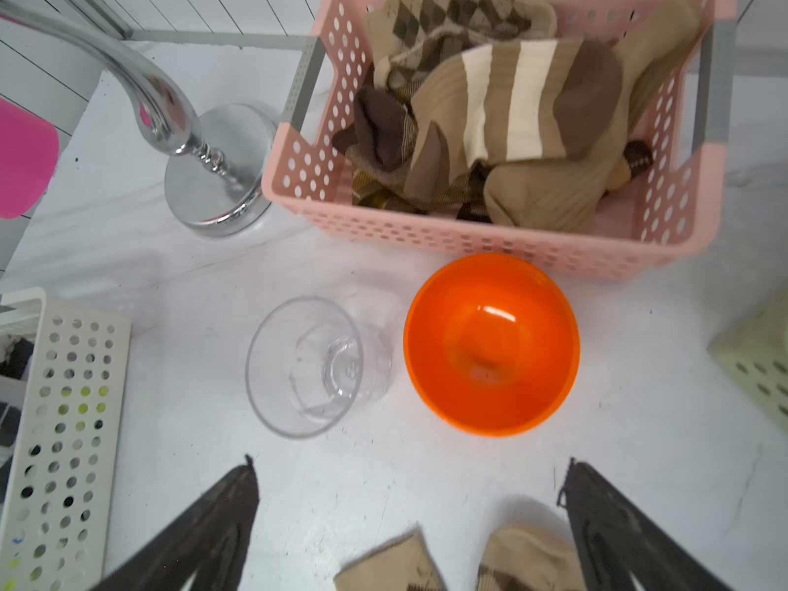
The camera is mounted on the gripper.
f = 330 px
fingertip centering move for the white basket at <52, 538>: Left: 304 mm; down: 210 mm
gap fingertips the pink basket at <656, 222>: 237 mm
